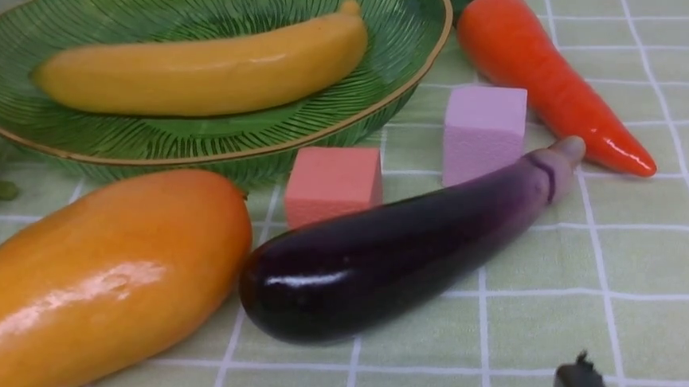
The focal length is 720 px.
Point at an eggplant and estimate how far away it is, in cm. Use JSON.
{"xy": [346, 271], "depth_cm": 24.5}
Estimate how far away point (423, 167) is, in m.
0.347
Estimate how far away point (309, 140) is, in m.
0.307
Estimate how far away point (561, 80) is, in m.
0.345
